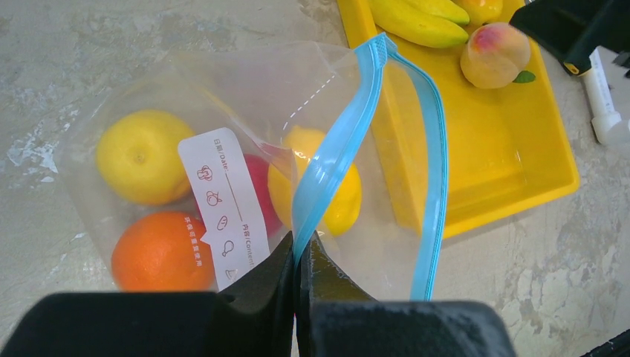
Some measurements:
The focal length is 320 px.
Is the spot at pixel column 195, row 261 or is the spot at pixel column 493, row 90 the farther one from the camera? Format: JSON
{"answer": "spot at pixel column 493, row 90"}

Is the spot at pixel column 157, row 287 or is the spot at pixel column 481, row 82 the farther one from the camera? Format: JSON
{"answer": "spot at pixel column 481, row 82"}

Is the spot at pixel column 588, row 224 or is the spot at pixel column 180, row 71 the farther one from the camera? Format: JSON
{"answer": "spot at pixel column 588, row 224"}

